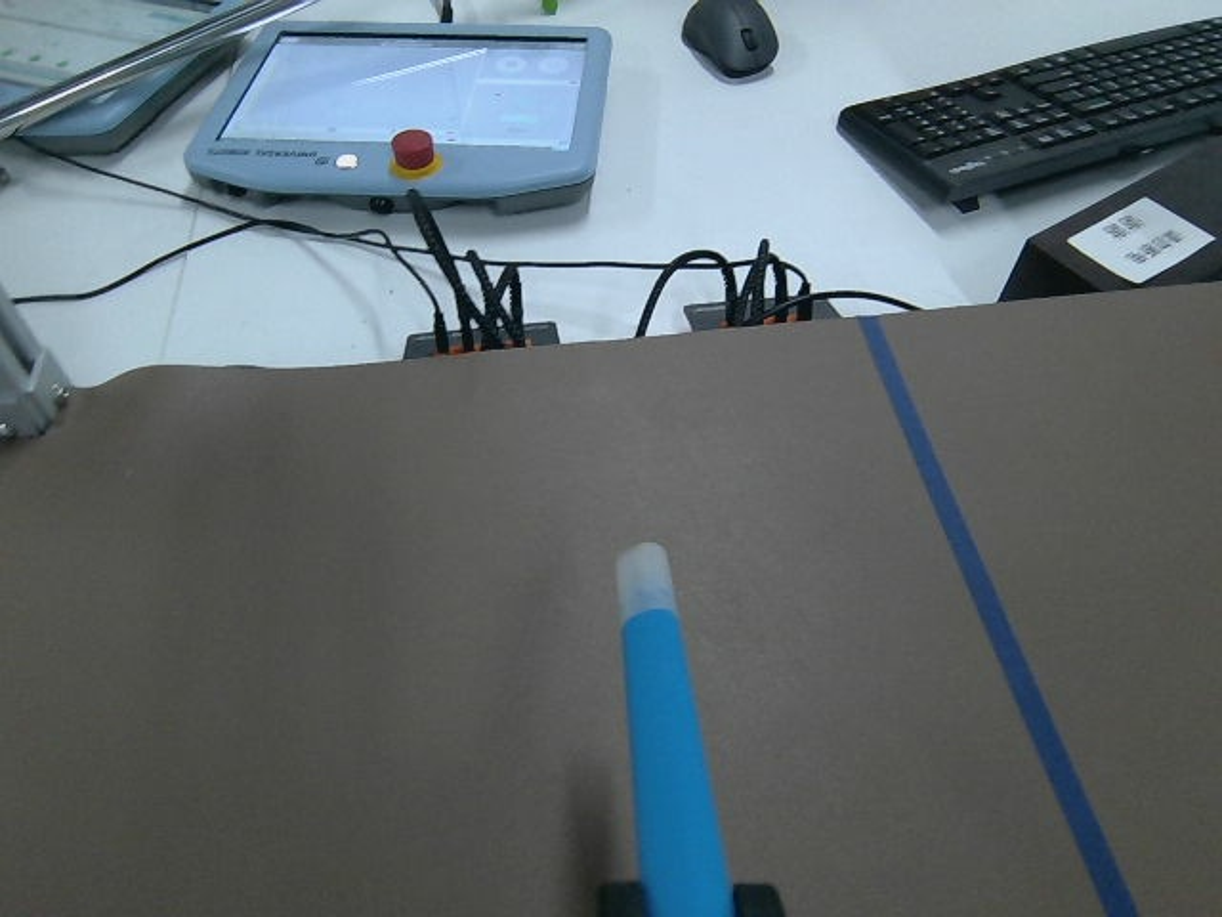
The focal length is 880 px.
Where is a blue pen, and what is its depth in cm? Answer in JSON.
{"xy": [684, 877], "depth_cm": 15.6}
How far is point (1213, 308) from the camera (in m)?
0.442
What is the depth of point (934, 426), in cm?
39.0
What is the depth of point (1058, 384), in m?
0.408
